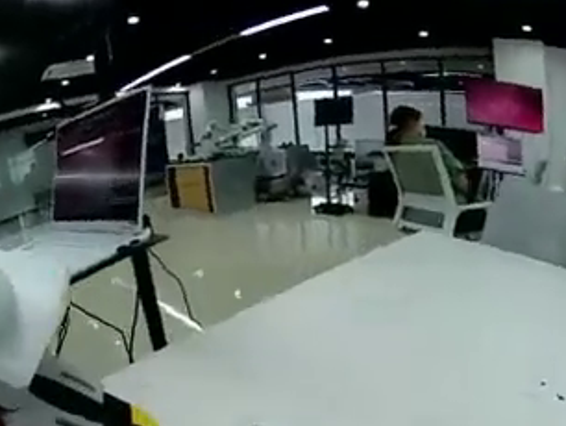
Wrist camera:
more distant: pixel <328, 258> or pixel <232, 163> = Pixel <232, 163>
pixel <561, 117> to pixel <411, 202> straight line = 9.2ft
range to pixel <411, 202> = 7.0ft
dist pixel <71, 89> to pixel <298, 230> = 13.7ft
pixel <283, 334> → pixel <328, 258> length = 7.8ft
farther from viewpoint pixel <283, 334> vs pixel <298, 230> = Pixel <298, 230>
